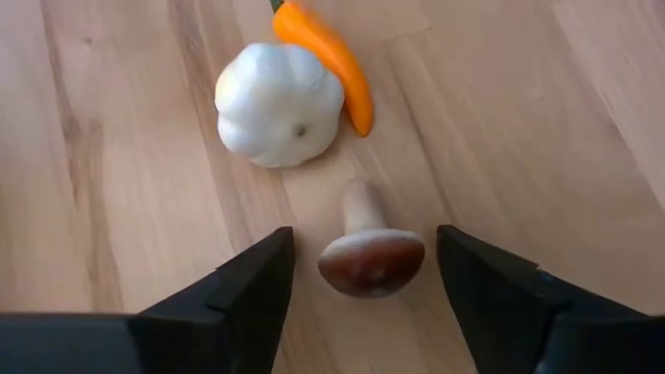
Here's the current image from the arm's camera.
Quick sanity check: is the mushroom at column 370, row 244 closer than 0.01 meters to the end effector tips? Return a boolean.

False

